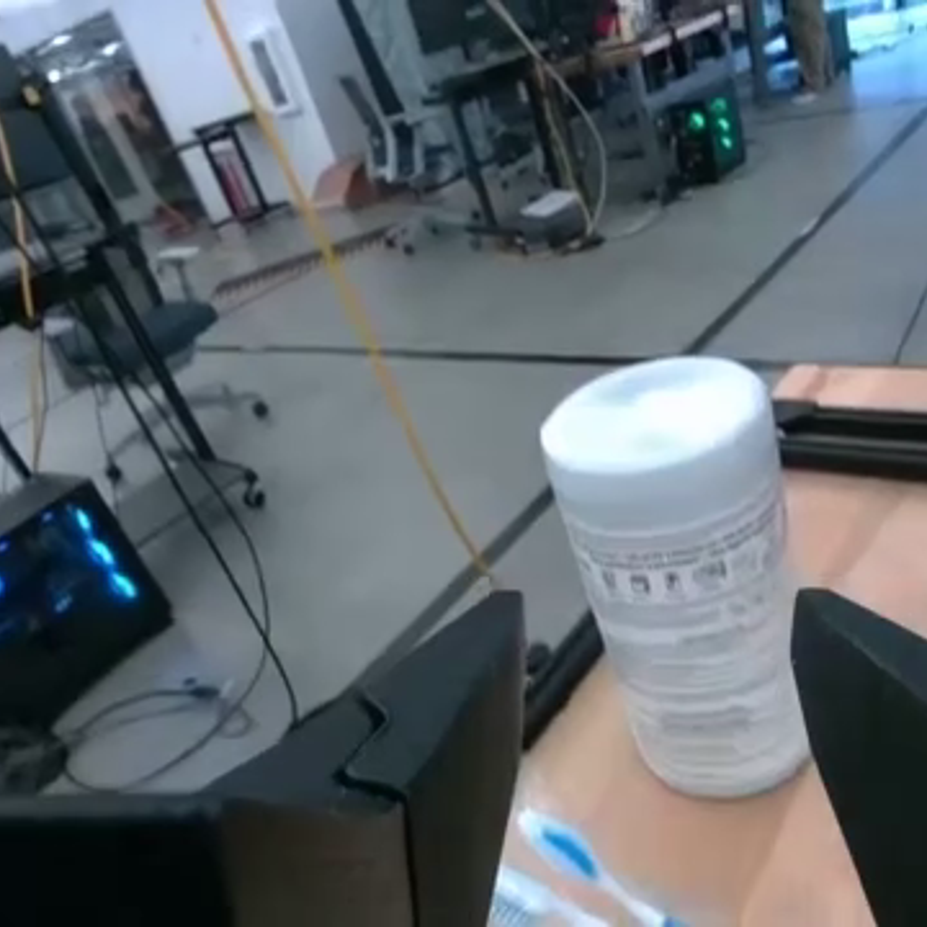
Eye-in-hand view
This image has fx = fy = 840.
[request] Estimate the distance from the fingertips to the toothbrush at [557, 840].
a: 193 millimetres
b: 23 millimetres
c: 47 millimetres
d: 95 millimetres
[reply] a
